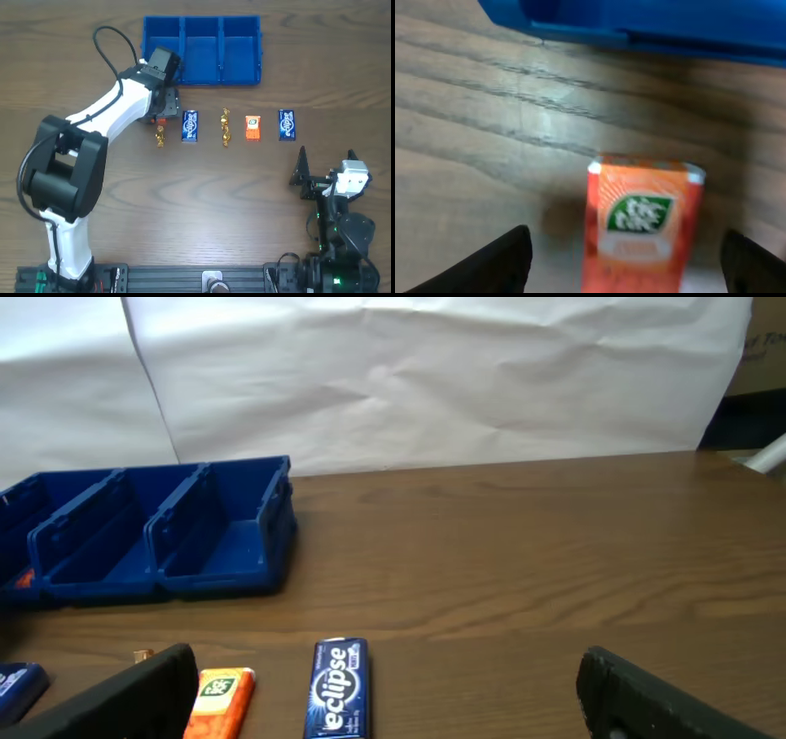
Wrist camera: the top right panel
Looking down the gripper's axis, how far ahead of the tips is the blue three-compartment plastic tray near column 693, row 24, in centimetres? 3.4 centimetres
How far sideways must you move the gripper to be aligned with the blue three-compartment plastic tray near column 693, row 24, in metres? 0.023 metres right
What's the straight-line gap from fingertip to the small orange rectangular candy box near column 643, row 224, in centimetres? 1.2 centimetres
